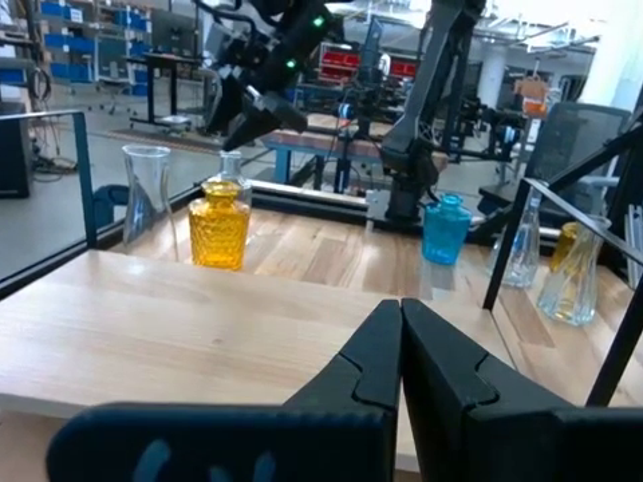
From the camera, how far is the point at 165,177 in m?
0.49

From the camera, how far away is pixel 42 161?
372.7cm

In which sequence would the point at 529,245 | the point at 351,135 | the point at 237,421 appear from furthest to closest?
the point at 351,135
the point at 529,245
the point at 237,421

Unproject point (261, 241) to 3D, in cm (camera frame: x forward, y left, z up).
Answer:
(65.0, 8.5, -0.1)

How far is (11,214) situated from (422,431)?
3495 millimetres

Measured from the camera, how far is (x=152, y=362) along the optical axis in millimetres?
304

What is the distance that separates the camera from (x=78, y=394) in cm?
27.2

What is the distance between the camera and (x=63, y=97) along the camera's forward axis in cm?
421.7

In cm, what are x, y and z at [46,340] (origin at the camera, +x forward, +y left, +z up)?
(31.6, 18.9, -6.9)

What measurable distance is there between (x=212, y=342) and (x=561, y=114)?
10.282 ft

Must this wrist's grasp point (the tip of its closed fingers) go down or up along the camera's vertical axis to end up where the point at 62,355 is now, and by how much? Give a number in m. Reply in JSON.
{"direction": "down", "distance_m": 0.056}

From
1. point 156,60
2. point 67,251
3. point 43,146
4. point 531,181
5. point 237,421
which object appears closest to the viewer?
point 237,421

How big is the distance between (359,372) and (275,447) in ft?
0.11

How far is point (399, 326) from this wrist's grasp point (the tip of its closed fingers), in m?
0.02

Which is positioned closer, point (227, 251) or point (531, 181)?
point (531, 181)

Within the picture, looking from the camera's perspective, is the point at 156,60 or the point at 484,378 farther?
the point at 156,60

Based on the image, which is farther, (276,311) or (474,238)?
(474,238)

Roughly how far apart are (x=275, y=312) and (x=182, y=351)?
8.6cm

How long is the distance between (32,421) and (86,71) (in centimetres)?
478.1

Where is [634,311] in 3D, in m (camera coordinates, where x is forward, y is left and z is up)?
(0.192, -0.149, -0.034)

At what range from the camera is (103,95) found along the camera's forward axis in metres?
4.40

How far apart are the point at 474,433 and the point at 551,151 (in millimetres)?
3238

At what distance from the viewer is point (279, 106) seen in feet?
1.65

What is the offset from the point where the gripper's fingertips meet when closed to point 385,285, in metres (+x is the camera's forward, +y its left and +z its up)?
(0.444, -0.062, -0.038)

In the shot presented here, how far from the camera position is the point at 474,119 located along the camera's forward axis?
236.5 cm

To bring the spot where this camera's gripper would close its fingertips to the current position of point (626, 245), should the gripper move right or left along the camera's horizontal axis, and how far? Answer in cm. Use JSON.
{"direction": "right", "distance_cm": 13.8}

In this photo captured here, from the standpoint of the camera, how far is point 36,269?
1.549 feet
